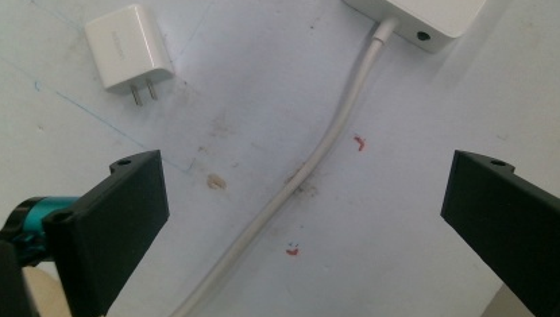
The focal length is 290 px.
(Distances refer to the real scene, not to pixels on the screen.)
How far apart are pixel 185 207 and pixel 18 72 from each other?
0.175 m

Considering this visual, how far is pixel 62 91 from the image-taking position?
229 mm

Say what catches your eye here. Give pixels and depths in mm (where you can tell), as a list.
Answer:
- small white charger plug (128, 54): 196 mm
- white cable (316, 158)

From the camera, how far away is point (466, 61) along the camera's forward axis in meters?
0.210

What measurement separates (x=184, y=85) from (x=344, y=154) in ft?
0.435

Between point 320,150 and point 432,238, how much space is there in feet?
0.343

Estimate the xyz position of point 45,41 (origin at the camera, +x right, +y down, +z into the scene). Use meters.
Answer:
(-0.188, -0.094, 0.229)

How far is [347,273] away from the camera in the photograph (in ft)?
0.718

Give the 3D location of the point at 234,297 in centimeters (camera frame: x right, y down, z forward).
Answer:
(-3.5, 10.7, 22.4)

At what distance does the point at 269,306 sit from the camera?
0.223m

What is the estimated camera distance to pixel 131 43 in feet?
0.642

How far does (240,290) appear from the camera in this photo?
22.4cm

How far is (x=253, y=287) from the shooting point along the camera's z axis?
22.3 cm

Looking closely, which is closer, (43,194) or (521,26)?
(521,26)

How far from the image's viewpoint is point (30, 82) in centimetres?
23.0

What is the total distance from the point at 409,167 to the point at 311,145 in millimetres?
74
